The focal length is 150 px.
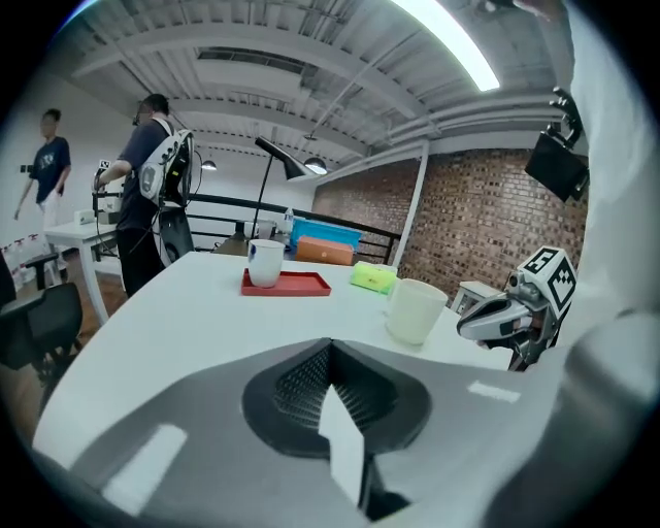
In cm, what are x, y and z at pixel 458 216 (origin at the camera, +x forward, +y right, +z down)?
(158.8, 163.9, -59.4)

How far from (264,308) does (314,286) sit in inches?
6.14

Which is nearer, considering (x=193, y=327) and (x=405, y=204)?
(x=193, y=327)

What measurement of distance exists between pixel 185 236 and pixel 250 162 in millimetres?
5020

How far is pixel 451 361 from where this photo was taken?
20.7 cm

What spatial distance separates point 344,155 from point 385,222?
269.3 cm

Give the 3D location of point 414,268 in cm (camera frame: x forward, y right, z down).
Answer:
(216.5, 128.6, 8.3)

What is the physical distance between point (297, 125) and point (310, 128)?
0.286 metres

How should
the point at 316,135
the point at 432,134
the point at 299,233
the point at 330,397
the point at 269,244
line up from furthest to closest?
the point at 316,135 → the point at 432,134 → the point at 299,233 → the point at 269,244 → the point at 330,397

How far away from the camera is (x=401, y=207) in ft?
8.043

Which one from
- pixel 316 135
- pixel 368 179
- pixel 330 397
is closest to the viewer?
pixel 330 397

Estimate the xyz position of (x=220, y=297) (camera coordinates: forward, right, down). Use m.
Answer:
(0.257, -0.204, 0.065)

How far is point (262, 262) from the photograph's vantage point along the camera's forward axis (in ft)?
0.988

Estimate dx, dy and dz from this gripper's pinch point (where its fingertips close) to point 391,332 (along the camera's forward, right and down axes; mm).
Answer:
(161, 112, 79)

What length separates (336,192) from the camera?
4550 millimetres

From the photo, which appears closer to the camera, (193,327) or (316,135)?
(193,327)

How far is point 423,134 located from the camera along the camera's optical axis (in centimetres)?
183.4

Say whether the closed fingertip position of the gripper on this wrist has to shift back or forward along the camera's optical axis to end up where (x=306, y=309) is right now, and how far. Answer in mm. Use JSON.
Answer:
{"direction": "forward", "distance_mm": 185}

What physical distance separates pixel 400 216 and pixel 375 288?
2.459 meters

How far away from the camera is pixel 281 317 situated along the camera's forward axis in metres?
0.256

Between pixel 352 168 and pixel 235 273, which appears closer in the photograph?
pixel 235 273

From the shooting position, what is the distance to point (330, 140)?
2.811m

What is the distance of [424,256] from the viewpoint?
6.647 feet

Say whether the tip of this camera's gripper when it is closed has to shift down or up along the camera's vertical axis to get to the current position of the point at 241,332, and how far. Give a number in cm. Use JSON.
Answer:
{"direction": "down", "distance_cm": 4.7}

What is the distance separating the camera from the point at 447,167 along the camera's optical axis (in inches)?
65.85

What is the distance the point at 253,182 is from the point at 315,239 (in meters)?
5.150

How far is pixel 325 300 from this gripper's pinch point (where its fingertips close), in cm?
23.7
